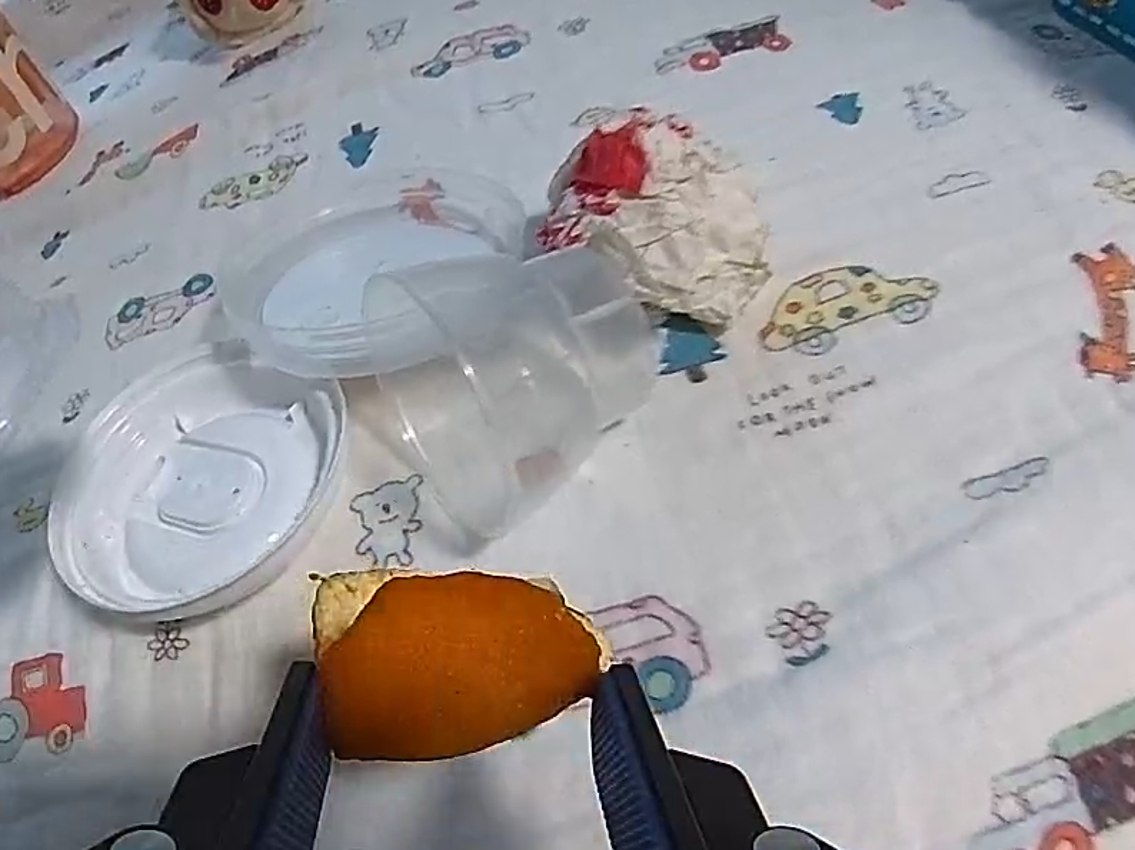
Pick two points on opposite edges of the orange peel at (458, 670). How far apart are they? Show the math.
Real size: about 2.6 cm
Endpoints: (458, 572), (458, 756)
Size in pixels = 756 - 572 = 184 px
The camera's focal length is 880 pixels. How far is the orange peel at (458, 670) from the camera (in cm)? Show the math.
Distance = focal length * real size / size in pixels = 880 * 2.6 / 184 = 12.4 cm
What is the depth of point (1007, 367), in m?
0.184
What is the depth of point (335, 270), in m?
0.294
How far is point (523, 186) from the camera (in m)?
0.287
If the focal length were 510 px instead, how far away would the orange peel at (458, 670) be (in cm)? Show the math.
Distance = focal length * real size / size in pixels = 510 * 2.6 / 184 = 7.2 cm
